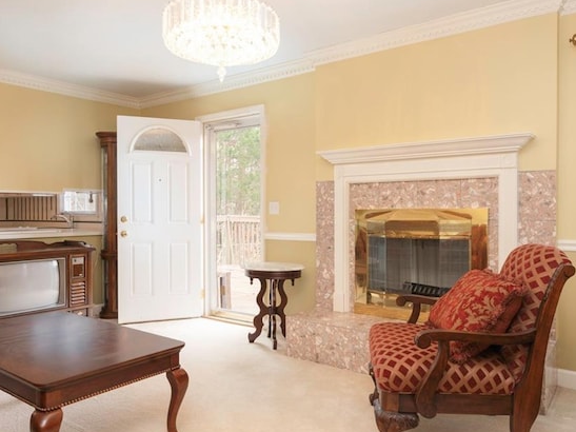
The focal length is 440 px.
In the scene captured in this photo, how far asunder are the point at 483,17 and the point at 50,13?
9.92 feet

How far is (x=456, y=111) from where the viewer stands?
125 inches

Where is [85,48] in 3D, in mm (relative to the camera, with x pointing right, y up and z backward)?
(-1737, 1434, -3760)

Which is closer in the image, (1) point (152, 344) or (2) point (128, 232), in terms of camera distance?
(1) point (152, 344)

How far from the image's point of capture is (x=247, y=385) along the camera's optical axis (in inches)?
114

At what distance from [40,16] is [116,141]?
181 cm

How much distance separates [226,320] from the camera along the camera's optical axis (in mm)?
4660

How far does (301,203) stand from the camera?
13.6 ft

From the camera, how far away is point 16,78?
4.39m

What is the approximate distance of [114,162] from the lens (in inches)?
191

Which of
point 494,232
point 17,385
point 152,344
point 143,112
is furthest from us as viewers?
point 143,112

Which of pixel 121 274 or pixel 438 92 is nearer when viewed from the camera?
pixel 438 92

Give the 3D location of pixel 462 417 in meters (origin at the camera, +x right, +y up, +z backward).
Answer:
(0.97, -1.12, -2.44)

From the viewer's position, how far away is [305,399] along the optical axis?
265 cm

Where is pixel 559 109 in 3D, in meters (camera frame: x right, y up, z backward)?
(1.77, 0.70, -2.87)

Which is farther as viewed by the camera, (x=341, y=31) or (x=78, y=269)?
(x=78, y=269)

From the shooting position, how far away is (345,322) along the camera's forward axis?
328 centimetres

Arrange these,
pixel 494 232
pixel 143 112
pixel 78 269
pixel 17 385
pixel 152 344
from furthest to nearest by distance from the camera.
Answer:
pixel 143 112, pixel 78 269, pixel 494 232, pixel 152 344, pixel 17 385

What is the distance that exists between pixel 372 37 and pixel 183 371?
9.21 ft

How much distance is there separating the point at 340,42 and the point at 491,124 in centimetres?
139

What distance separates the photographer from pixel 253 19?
2183 mm

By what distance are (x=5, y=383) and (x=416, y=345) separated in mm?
1773

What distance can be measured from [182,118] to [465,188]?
10.9 feet
